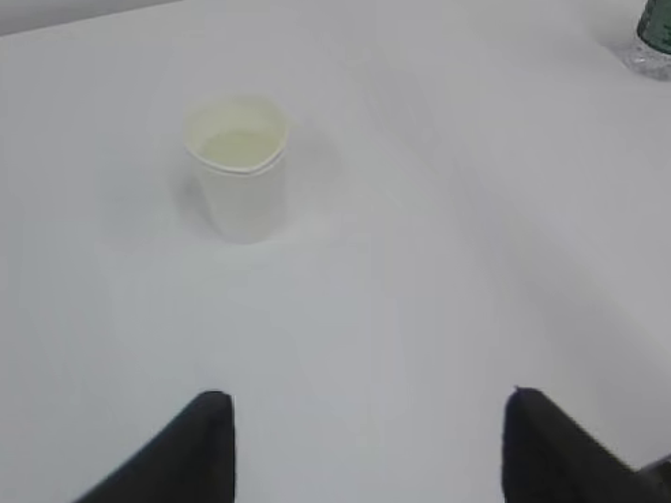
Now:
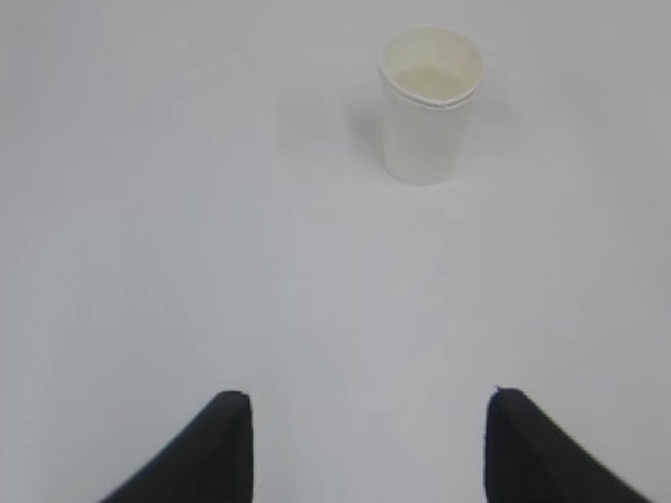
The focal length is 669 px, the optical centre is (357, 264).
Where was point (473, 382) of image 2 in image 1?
[339, 436]
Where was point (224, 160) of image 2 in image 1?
[45, 257]
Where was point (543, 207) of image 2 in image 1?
[377, 242]
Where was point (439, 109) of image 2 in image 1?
[253, 173]
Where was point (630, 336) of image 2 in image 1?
[475, 352]
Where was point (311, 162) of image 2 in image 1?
[140, 241]
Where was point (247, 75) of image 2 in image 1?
[56, 160]
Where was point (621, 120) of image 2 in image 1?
[435, 141]
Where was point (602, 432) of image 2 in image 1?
[464, 455]
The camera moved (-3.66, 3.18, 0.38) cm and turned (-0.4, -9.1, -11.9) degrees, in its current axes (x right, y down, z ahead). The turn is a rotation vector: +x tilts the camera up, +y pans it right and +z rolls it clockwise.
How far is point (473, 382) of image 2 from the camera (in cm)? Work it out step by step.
In image 1: (339, 436)
Lens distortion: small
Without the rotation = (339, 436) rotated by (0.4, 9.1, 11.9) degrees = (410, 435)
Shift in x = 410 − 473 = -63 px
Pixels from centre = 410 − 357 = 53 px
Depth = (focal length × move right − pixels from centre × move ahead) ÷ shift = (669 × (-3.66) − 53 × 0.38) ÷ (-63) = (-2448.54 − 20.14) ÷ (-63) = -2468.68 ÷ (-63) = 39.2 cm
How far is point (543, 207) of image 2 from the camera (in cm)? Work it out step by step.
In image 1: (377, 242)
Lens distortion: small
Without the rotation = (377, 242) rotated by (0.4, 9.1, 11.9) degrees = (489, 253)
Shift in x = 489 − 543 = -54 px
Pixels from centre = 489 − 357 = 132 px
Depth = (focal length × move right − pixels from centre × move ahead) ÷ shift = (669 × (-3.66) − 132 × 0.38) ÷ (-54) = (-2448.54 − 50.16) ÷ (-54) = -2498.7 ÷ (-54) = 46.3 cm
